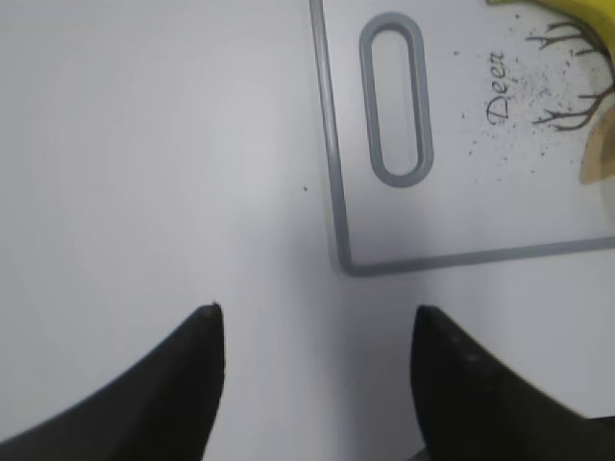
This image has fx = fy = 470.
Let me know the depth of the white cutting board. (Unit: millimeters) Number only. 307
